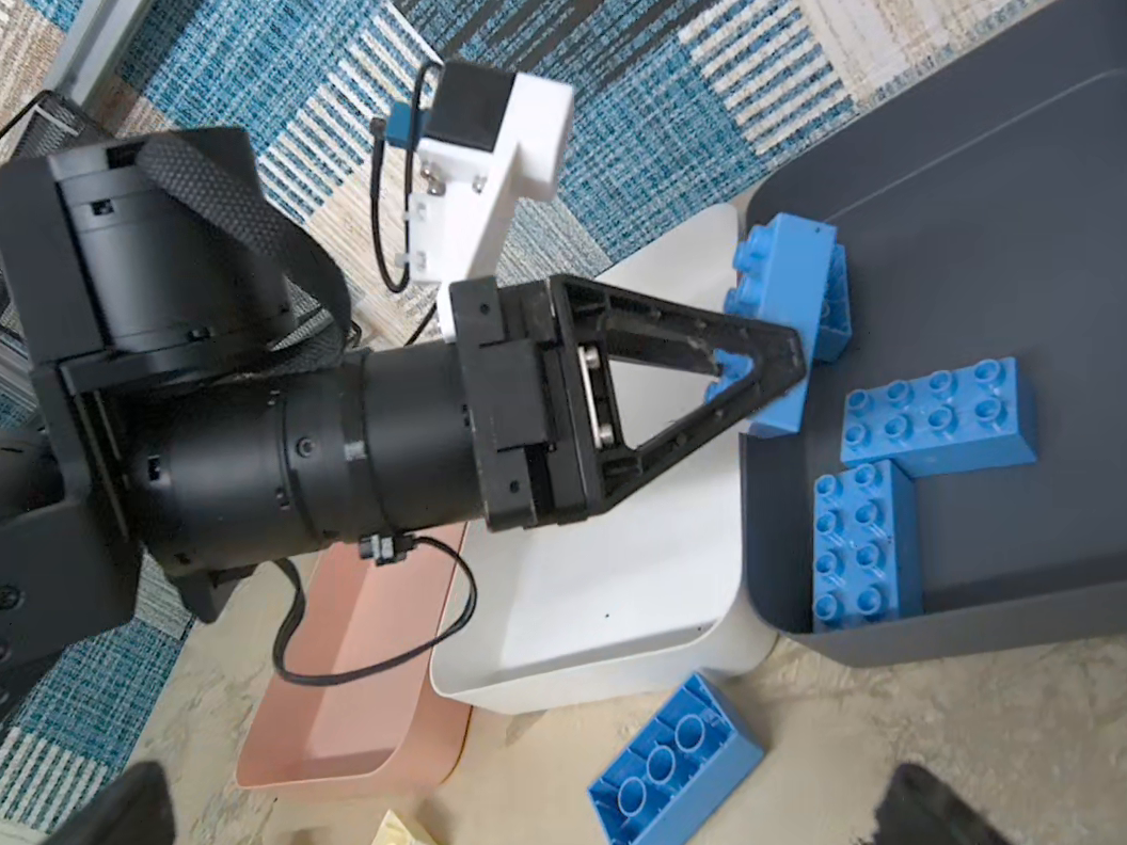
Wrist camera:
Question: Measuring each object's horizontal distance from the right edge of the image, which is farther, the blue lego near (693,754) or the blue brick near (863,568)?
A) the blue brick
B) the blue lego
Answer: B

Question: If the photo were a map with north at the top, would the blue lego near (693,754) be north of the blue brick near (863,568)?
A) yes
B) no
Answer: B

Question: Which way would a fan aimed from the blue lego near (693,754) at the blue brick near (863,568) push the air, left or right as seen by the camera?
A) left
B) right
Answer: B

